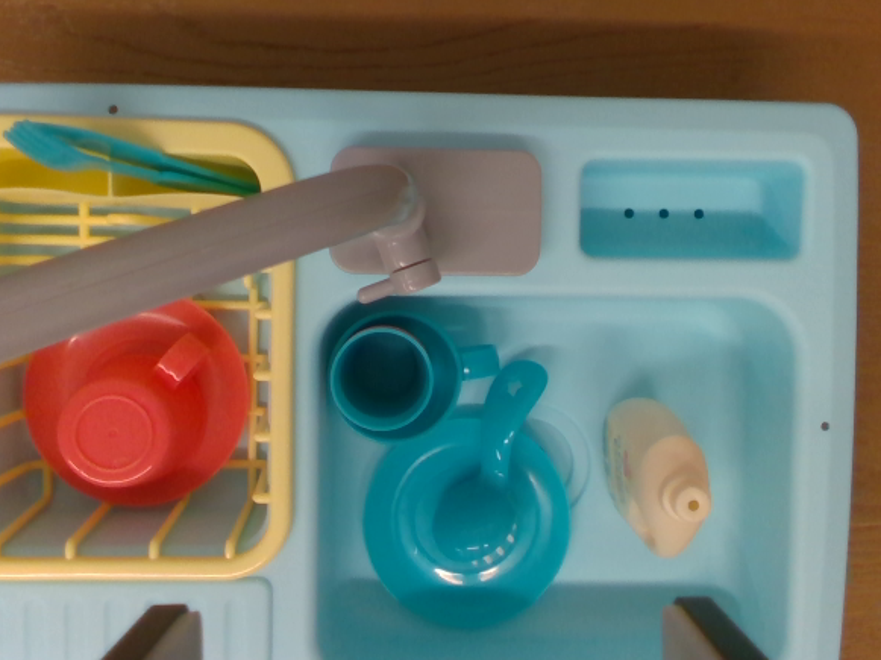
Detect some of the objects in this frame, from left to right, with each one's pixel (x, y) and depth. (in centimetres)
- teal fork: [61, 149]; 33.5 cm
- red cup: [147, 407]; 38.1 cm
- teal cup: [393, 377]; 41.6 cm
- teal bowl: [402, 502]; 43.3 cm
- teal spoon: [475, 516]; 41.6 cm
- white toy bottle: [657, 475]; 36.1 cm

